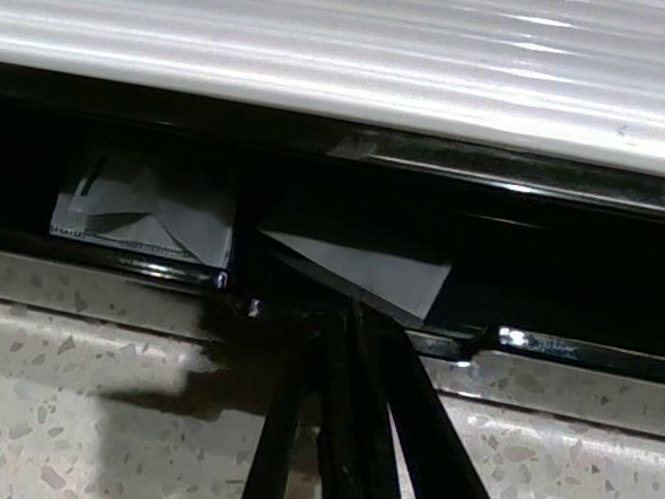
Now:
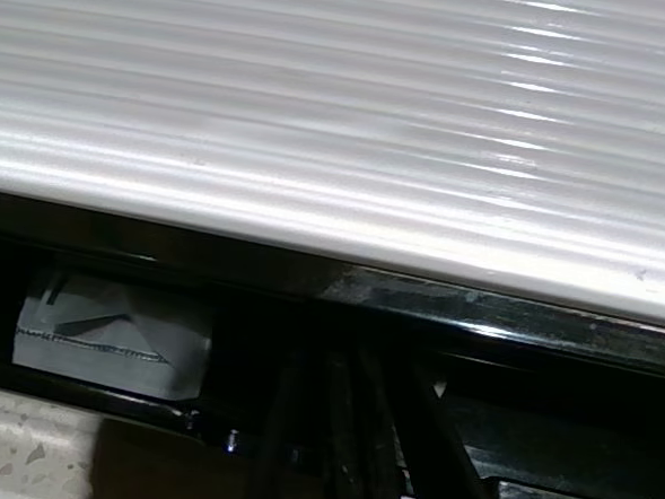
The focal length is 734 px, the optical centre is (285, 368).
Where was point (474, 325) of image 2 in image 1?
[468, 173]
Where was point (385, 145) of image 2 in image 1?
[389, 19]
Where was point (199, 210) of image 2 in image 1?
[221, 81]
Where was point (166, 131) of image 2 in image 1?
[189, 11]
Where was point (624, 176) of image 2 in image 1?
[608, 43]
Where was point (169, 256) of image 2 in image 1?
[195, 123]
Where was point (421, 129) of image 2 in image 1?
[422, 4]
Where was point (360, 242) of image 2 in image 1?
[367, 106]
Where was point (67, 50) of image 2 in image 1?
out of view
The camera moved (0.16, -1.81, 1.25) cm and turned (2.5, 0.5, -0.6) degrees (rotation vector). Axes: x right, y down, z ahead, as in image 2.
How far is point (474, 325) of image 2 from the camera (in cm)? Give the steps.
Same point in image 1: (468, 173)
Lens distortion: small
With the camera's turn undone = (468, 173) rotated by (-2.5, -0.5, 0.6) degrees = (461, 209)
Disparity in y = 209 - 325 = -116 px
Pixels from centre = 209 - 368 = -159 px
Depth = (focal length * move down - pixels from centre * move ahead) / disparity = (734 * (-1.81) - (-159) * 1.25) / (-116) = (-1328.54 - (-198.75)) / (-116) = -1129.79 / (-116) = 9.7 cm
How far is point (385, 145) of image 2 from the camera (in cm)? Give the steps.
Same point in image 1: (389, 19)
Lens distortion: small
With the camera's turn undone = (389, 19) rotated by (-2.5, -0.5, 0.6) degrees = (384, 59)
Disparity in y = 59 - 145 = -86 px
Pixels from centre = 59 - 368 = -309 px
Depth = (focal length * move down - pixels from centre * move ahead) / disparity = (734 * (-1.81) - (-309) * 1.25) / (-86) = (-1328.54 - (-386.25)) / (-86) = -942.29 / (-86) = 11.0 cm
